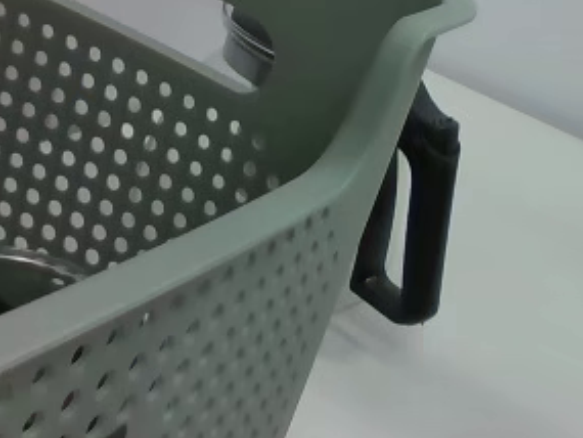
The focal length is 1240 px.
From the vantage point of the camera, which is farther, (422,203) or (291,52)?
(422,203)

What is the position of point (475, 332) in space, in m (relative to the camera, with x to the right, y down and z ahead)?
(0.088, 0.054, 0.591)

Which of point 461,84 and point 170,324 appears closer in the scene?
point 170,324

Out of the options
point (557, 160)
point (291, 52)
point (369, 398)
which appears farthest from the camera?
point (557, 160)

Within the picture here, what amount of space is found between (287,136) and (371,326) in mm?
183

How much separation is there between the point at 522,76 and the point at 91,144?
563 millimetres

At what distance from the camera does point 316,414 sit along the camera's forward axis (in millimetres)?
494

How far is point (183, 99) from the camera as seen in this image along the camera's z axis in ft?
1.398

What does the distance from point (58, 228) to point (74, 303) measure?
246 mm

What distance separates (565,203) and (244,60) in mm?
325

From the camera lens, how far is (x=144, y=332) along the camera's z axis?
25.2cm

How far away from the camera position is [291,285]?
32.2 centimetres

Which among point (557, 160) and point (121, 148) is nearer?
point (121, 148)

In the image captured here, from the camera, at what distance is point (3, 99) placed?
45.8cm

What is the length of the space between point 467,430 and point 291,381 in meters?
0.171

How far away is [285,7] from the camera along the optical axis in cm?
39.7

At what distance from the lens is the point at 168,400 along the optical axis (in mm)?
278

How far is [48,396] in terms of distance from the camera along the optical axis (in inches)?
9.05

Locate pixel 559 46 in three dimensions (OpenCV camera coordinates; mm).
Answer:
(202, -131, 925)

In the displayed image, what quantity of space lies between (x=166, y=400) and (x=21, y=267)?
0.175m

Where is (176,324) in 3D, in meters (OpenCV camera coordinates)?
(-0.024, 0.022, 0.263)

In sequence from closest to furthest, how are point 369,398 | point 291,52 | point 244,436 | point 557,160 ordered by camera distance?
point 244,436 → point 291,52 → point 369,398 → point 557,160

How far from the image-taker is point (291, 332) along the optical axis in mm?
341
